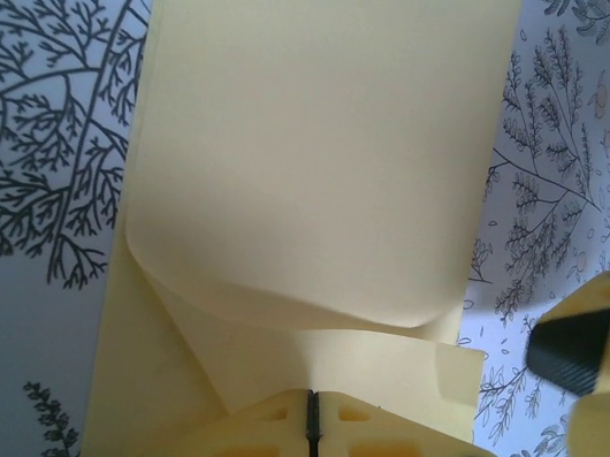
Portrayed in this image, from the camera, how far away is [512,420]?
0.550ft

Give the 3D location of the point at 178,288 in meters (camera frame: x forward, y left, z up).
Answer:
(0.080, 0.023, -0.011)

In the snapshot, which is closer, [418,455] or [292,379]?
[418,455]

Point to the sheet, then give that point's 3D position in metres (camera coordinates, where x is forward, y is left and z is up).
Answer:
[323,144], at (0.098, -0.004, 0.018)

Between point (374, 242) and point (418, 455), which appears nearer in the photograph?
point (418, 455)

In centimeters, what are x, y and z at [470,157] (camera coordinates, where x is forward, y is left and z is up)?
(13.2, -4.8, 2.1)

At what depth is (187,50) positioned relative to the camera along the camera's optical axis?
0.256 ft

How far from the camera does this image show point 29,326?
67 millimetres

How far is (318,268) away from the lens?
0.100m

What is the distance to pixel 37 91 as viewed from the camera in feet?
0.213

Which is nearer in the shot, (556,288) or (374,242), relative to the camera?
(374,242)

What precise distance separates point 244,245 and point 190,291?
0.014 m

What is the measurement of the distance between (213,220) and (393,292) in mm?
54

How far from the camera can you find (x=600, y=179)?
0.641ft

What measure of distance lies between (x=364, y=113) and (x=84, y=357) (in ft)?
0.250

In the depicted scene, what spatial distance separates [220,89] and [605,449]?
0.100 m

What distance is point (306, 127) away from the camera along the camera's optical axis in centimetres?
9.5

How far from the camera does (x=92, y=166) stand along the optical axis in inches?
2.77
